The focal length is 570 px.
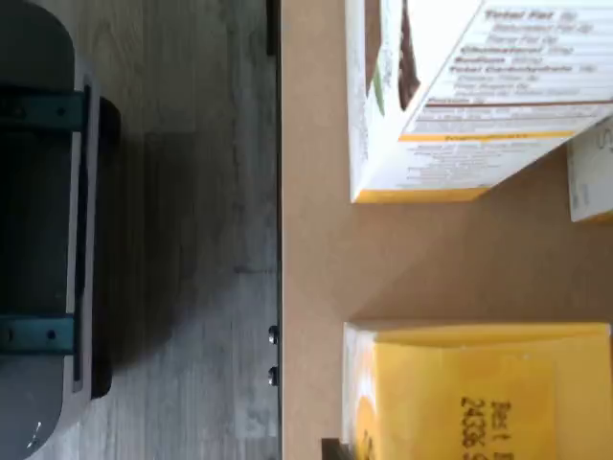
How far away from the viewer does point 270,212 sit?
98.9 cm

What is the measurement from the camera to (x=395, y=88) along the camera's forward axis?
0.138 m

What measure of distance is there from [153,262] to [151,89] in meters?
0.300

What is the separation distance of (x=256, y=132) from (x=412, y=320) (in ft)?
2.685

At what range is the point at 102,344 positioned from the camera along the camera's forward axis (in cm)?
83.7

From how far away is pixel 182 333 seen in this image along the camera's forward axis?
952 millimetres

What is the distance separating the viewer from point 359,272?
0.791ft

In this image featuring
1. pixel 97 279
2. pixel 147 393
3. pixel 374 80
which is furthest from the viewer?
pixel 147 393

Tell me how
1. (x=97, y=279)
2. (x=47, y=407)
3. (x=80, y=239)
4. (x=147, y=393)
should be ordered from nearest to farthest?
(x=47, y=407) → (x=80, y=239) → (x=97, y=279) → (x=147, y=393)

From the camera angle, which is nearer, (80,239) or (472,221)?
(472,221)

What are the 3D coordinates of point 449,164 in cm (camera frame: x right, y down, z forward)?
(4.2, -2.4, 18.0)

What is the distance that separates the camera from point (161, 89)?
3.305 ft

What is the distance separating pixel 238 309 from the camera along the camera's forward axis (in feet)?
3.159

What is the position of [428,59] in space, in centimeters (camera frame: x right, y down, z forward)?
(2.2, -3.4, 11.0)

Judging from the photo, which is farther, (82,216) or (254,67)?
(254,67)

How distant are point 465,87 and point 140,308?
2.973 feet

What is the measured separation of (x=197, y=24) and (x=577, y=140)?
913mm

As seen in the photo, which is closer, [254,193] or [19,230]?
[19,230]

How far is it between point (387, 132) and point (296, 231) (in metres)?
0.097

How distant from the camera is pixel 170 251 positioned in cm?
97.0

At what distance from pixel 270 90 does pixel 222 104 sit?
0.088 meters

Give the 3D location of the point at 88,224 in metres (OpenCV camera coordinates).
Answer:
(-0.270, -0.019, 0.693)

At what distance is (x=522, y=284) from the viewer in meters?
0.243
